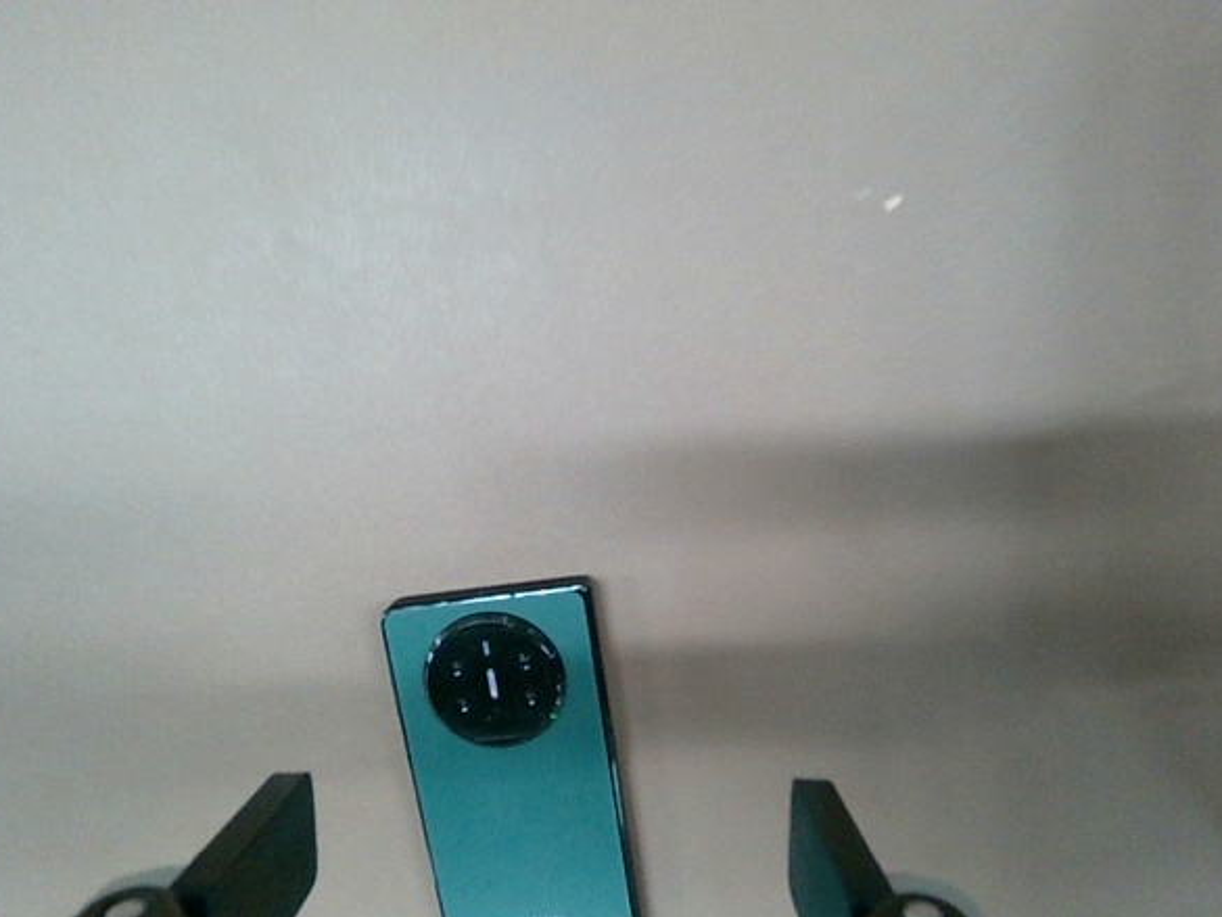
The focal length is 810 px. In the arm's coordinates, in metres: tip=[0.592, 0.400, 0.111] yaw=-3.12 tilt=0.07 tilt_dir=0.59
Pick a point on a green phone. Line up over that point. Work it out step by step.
Green phone: at (517, 805)
Going straight down, the gripper lands at: (595, 638)
Offset right in the image ≈ -0.028 m
Offset up in the image ≈ -0.060 m
Image right, in the arm's axes = (cos(yaw), sin(yaw)) = (cos(-3.12), sin(-3.12)) = (-1.000, -0.022)
Image up, in the arm's axes = (-sin(yaw), cos(yaw)) = (0.022, -1.000)
Move = offset right × image right + offset up × image up = -0.028 × (-1.000, -0.022) + (-0.060) × (0.022, -1.000) = (0.027, 0.061) m
Goal = tip + move = (0.592, 0.400) + (0.027, 0.061) = (0.619, 0.461) m
Distance to move = √(0.027² + 0.061²) = 0.067 m
Lined up to begin with (within 0.02 m)? 0.067 ≥ 0.02, so no
